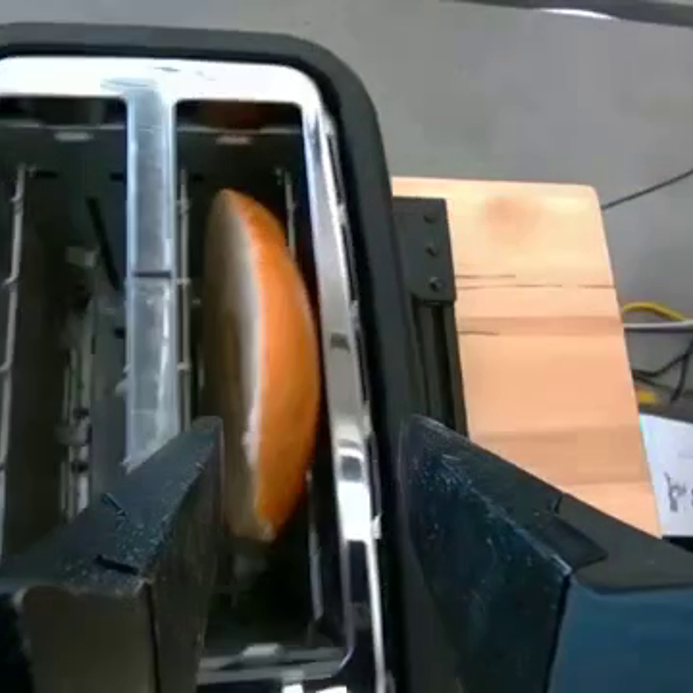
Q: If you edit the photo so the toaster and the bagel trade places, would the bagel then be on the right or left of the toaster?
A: Left.
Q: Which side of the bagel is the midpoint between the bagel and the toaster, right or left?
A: Left.
